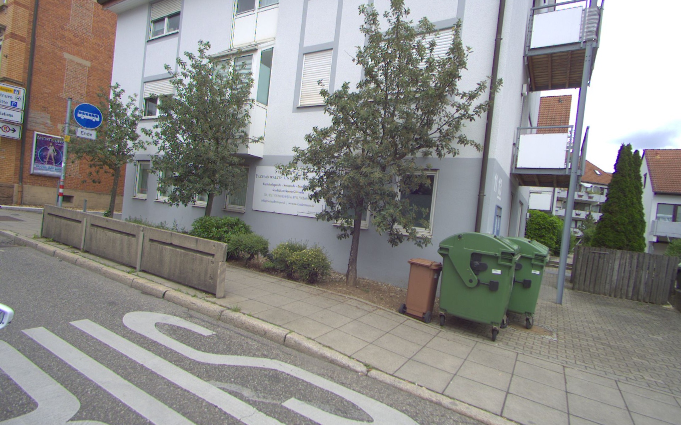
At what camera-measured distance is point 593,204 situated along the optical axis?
5611 cm

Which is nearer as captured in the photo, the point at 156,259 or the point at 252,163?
the point at 156,259

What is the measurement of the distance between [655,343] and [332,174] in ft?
20.6

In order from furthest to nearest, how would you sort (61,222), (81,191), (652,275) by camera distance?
(81,191), (652,275), (61,222)

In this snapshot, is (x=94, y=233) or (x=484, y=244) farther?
(x=94, y=233)

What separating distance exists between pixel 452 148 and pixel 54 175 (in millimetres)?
18431

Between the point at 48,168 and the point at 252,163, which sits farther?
the point at 48,168

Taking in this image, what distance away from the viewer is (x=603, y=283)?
32.2ft

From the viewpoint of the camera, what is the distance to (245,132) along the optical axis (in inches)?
358

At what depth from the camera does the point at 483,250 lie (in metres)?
4.82

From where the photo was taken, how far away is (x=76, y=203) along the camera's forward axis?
17.6 metres

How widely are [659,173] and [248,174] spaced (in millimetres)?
33596

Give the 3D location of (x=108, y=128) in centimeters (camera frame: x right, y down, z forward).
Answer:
(-743, -285, 1112)

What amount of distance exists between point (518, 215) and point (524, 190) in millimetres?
1687

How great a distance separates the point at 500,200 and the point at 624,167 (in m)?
9.53

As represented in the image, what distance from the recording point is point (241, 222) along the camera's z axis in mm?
8298

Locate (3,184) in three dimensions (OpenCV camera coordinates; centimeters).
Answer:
(-1463, -156, 1512)

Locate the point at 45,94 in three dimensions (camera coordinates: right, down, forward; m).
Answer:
(-13.62, -5.65, 16.05)

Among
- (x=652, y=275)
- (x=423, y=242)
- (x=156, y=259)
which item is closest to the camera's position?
(x=156, y=259)

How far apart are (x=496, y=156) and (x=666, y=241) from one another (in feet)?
95.7

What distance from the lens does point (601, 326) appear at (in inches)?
259

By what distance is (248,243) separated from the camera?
7.20m

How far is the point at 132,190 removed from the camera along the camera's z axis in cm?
1327
